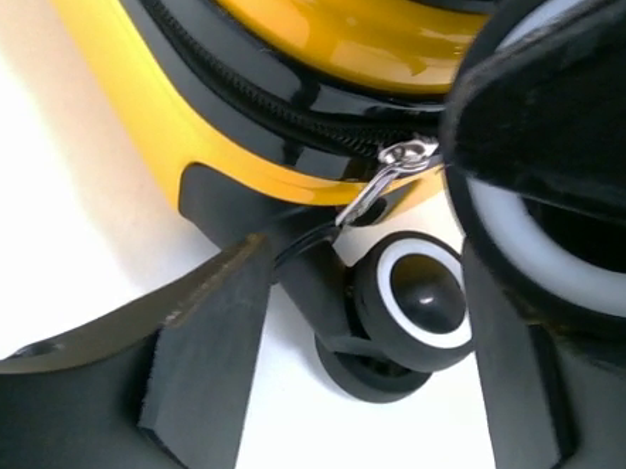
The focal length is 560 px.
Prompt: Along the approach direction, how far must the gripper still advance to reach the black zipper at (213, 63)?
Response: Roughly 2.6 cm ahead of the tips.

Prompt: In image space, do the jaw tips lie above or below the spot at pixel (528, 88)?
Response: In the photo, the jaw tips are below the spot at pixel (528, 88).

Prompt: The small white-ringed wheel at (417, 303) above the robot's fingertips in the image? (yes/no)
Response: No.

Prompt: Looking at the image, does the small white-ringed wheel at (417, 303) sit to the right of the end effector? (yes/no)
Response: yes

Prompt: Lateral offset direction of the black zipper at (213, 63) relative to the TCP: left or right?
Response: Left!

